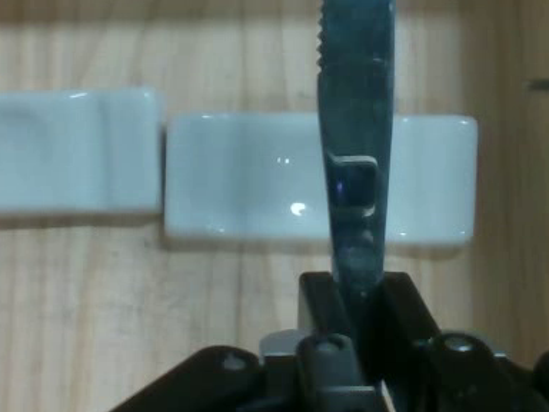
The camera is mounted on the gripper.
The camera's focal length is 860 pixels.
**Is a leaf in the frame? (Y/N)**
N

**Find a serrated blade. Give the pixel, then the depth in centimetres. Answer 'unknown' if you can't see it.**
(359, 69), 17 cm

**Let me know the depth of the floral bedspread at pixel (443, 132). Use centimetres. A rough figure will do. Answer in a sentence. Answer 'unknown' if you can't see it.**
unknown

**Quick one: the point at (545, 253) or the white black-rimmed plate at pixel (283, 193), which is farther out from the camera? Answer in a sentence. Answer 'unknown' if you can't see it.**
unknown

